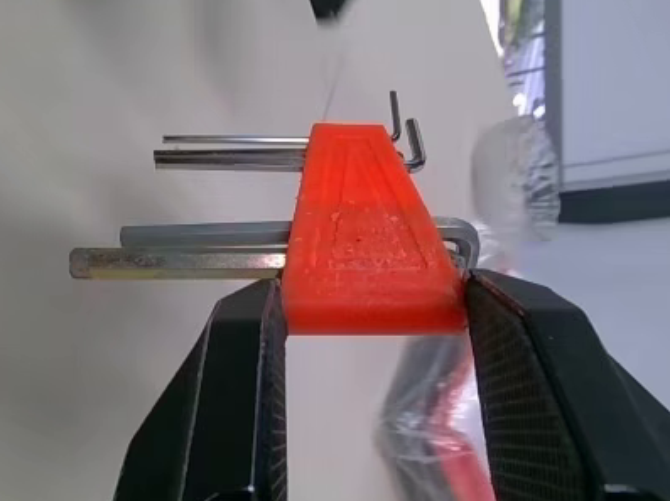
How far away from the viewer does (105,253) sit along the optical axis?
0.344 feet

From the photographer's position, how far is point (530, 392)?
0.07m

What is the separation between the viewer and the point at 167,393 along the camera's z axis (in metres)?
0.07

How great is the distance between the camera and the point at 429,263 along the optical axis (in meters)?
0.10

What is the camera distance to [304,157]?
125 millimetres

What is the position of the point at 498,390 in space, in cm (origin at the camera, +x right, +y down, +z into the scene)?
(2.0, 1.7, 8.3)

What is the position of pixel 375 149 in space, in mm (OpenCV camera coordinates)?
(7, -18, 120)

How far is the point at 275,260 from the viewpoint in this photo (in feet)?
0.36

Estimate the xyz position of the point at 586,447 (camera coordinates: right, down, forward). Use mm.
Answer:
(23, 18, 62)

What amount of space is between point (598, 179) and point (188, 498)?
37.87 inches

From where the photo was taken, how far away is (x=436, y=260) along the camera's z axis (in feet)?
0.33

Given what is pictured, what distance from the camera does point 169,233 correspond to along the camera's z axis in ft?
0.37

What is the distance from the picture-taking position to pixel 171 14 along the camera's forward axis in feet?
0.84
